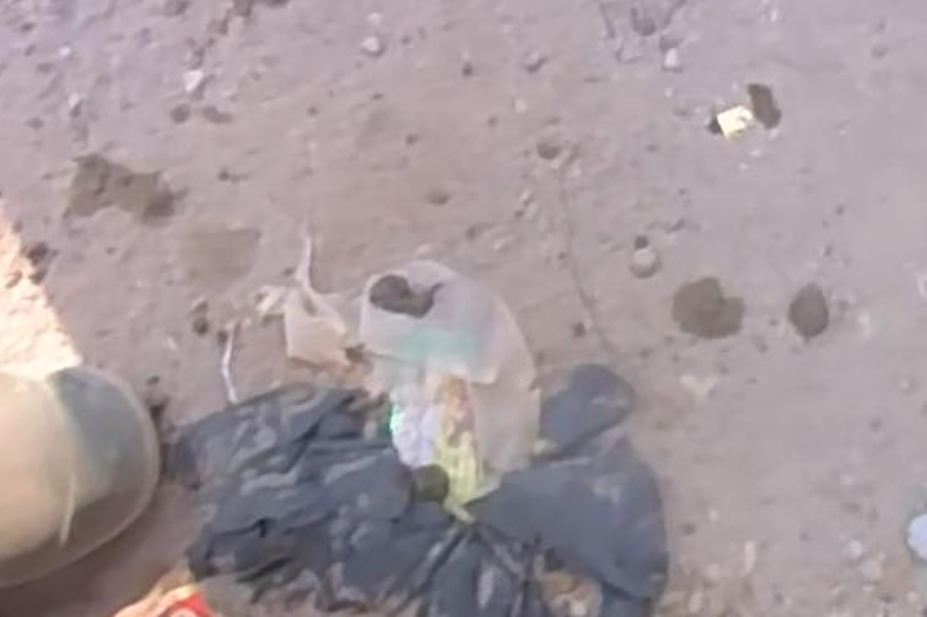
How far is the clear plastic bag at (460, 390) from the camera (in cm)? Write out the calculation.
Edge pixels: (366, 282), (470, 520)
Real span ≈ 13.3 cm
Span in pixels = √((470 - 366)² + (520 - 282)²) = 260 px
Focal length ≈ 1230 px
Distance from the camera = focal length × real span / span in pixels = 1230 × 13.3 / 260 = 62.9 cm
